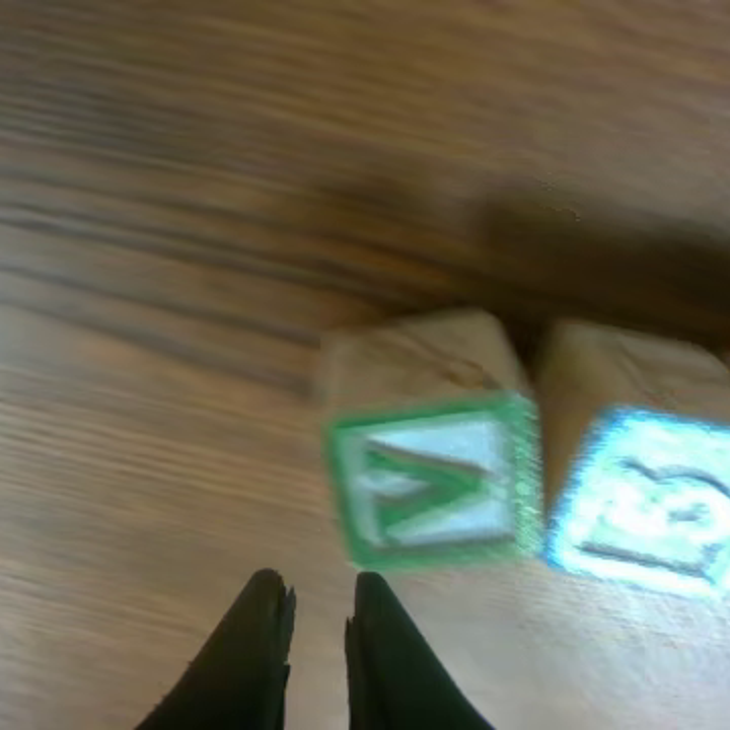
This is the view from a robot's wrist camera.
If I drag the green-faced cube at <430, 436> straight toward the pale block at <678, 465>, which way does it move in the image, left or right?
right
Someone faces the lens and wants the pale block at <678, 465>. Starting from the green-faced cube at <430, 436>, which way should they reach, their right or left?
left
